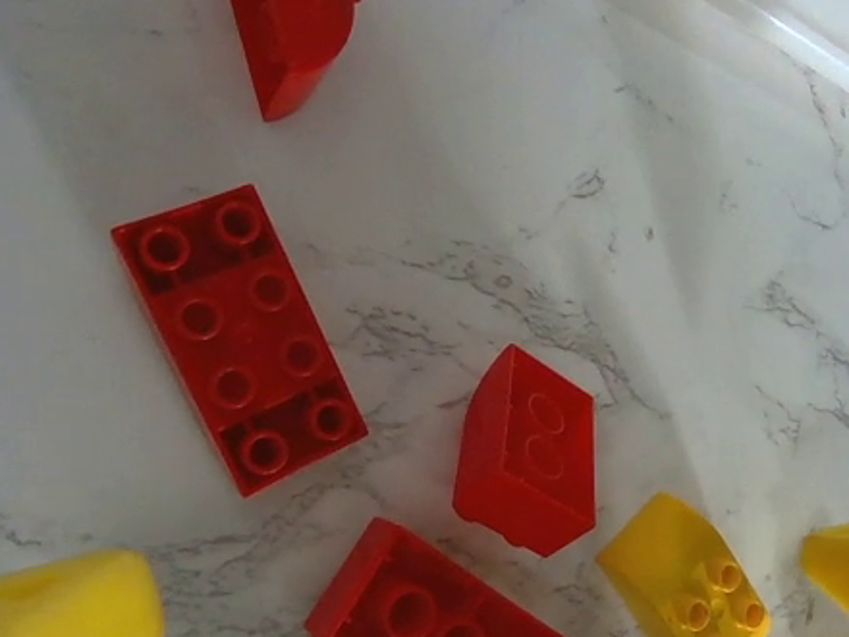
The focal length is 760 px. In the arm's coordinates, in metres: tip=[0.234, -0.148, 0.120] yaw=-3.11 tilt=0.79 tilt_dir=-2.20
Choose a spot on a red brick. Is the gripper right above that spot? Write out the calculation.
Red brick: pixel (431, 634)
Where the gripper would land: (308, 504)
Offset right in the picture ≈ 0.026 m
Offset up in the picture ≈ -0.031 m
Picture right, in the arm's axes = (cos(yaw), sin(yaw)) = (cos(-3.11), sin(-3.11)) = (-1.000, -0.032)
Picture up, in the arm's axes = (-sin(yaw), cos(yaw)) = (0.032, -1.000)
Move = offset right × picture right + offset up × picture up = 0.026 × (-1.000, -0.032) + (-0.031) × (0.032, -1.000) = (-0.027, 0.030) m
Goal = tip + move = (0.234, -0.148) + (-0.027, 0.030) = (0.207, -0.118) m
Distance to move = √((-0.027)² + 0.030²) = 0.040 m
Lined up (within 0.02 m)? 0.040 ≥ 0.02, so no
